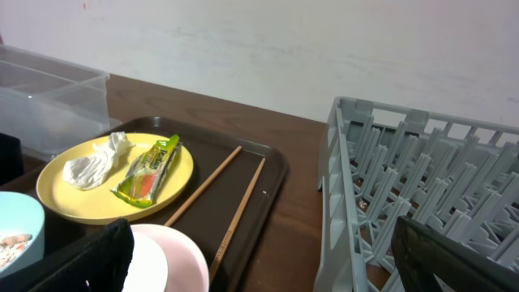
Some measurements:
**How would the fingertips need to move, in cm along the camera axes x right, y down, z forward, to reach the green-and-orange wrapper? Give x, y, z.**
[-15.3, 2.2, 23.6]

